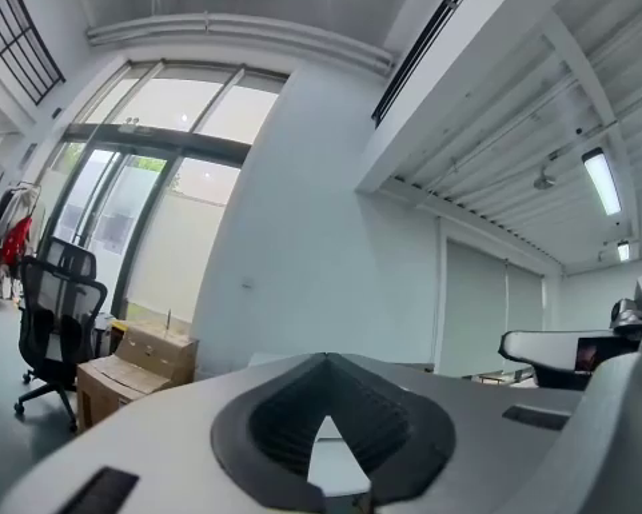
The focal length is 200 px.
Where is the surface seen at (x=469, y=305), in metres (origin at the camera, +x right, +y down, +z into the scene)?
(2.027, 0.682, 2.347)

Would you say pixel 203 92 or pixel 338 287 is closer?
pixel 338 287

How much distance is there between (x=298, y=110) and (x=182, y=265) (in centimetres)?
223.0

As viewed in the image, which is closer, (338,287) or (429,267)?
(338,287)

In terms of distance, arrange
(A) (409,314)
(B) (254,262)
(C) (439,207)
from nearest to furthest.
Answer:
(B) (254,262) → (A) (409,314) → (C) (439,207)

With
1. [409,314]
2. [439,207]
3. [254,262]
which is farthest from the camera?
[439,207]

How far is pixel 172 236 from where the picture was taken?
1852 mm

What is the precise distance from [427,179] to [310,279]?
1683 mm

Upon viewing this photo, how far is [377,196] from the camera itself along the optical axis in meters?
2.108

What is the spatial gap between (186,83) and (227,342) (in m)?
3.860

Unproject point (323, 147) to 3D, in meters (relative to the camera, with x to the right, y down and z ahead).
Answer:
(0.022, -1.240, 2.100)

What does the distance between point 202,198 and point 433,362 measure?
303.9 cm

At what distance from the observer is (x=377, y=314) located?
1821 mm

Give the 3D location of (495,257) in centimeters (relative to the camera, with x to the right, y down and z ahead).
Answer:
(287.1, 2.3, 266.3)

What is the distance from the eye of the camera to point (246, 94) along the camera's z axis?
97.88 inches

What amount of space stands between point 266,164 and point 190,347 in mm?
1767

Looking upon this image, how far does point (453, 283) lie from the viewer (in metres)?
2.341

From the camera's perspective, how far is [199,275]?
1835mm

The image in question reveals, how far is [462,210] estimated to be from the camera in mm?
2268

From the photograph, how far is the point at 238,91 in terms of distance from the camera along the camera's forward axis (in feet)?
8.103

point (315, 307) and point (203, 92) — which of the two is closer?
point (315, 307)

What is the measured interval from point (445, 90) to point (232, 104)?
2.838 metres

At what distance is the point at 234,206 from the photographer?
1.745 metres
